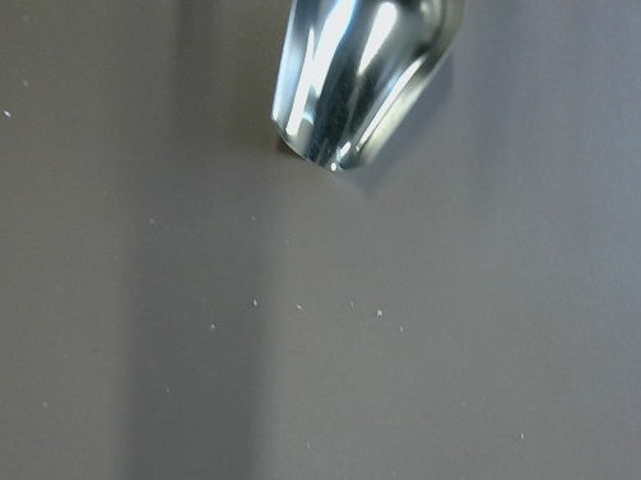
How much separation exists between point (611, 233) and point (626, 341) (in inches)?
2.71

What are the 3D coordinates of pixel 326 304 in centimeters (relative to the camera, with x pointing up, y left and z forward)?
(-4.2, -0.4, 37.7)

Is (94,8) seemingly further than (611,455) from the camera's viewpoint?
Yes

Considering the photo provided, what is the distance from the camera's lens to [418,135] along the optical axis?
0.373 m

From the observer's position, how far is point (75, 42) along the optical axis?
38.9 cm

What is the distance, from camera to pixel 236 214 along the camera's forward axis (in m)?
0.381

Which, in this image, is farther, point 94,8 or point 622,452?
point 94,8

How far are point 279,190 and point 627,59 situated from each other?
23.2 cm

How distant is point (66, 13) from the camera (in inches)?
15.35

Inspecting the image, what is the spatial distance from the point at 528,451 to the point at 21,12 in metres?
0.432

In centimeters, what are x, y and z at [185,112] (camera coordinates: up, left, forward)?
(8.2, 8.7, 38.4)

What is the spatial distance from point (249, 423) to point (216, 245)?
0.386 ft

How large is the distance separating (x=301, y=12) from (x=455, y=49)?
100mm

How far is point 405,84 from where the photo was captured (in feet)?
1.144

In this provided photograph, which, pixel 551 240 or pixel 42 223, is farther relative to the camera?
pixel 42 223

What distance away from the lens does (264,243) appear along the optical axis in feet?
1.246

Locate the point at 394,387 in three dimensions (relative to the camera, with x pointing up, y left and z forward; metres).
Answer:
(-0.095, -0.047, 0.373)

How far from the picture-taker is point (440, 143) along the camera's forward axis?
0.372m

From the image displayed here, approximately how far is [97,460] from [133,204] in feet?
0.558

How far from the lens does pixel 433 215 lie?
372mm

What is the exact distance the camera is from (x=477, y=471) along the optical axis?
0.369 meters
